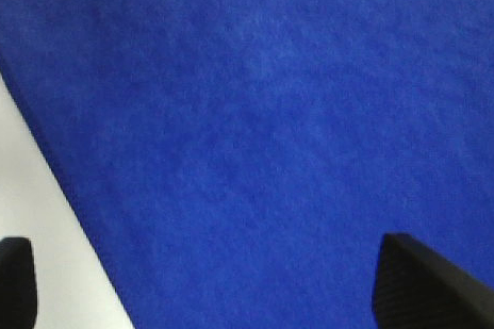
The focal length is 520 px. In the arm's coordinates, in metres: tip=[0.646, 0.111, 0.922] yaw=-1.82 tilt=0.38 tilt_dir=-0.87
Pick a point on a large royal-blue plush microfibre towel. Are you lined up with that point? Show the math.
Large royal-blue plush microfibre towel: pixel (279, 84)
Where the gripper would land: (123, 170)
Gap right in the image ≈ 0.097 m
Gap up in the image ≈ 0.054 m
Image right, in the arm's axes = (cos(yaw), sin(yaw)) = (cos(-1.82), sin(-1.82)) = (-0.247, -0.969)
Image up, in the arm's axes = (-sin(yaw), cos(yaw)) = (0.969, -0.247)
Move = gap right × image right + gap up × image up = 0.097 × (-0.247, -0.969) + 0.054 × (0.969, -0.247) = (0.028, -0.107) m
Goal = tip + move = (0.646, 0.111) + (0.028, -0.107) = (0.674, 0.004) m
Length of the move = √(0.028² + (-0.107)²) = 0.111 m
Lined up (within 0.02 m)? 0.111 ≥ 0.02, so no
